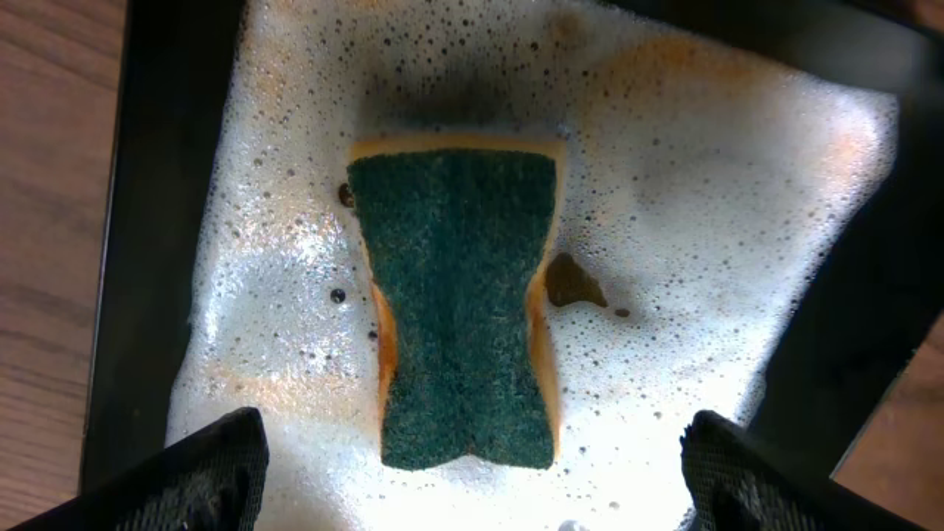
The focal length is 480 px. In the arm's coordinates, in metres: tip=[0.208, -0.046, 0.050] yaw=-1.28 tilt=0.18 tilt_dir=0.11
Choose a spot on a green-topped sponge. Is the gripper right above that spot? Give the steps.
Green-topped sponge: pixel (459, 309)
Where the gripper would land: (467, 359)
Error right in the image ≈ -0.002 m
Error up in the image ≈ 0.014 m
Image right, in the arm's axes = (cos(yaw), sin(yaw)) = (cos(-1.28), sin(-1.28)) = (0.287, -0.958)
Image up, in the arm's axes = (-sin(yaw), cos(yaw)) = (0.958, 0.287)
Move = error right · image right + error up · image up = -0.002 · (0.287, -0.958) + 0.014 · (0.958, 0.287) = (0.013, 0.006) m
Target = tip + move = (0.208, -0.046) + (0.013, 0.006) = (0.221, -0.040) m
Length of the move = √(0.013² + 0.006²) = 0.014 m
Lined up (within 0.02 m)? 0.014 < 0.02, so yes
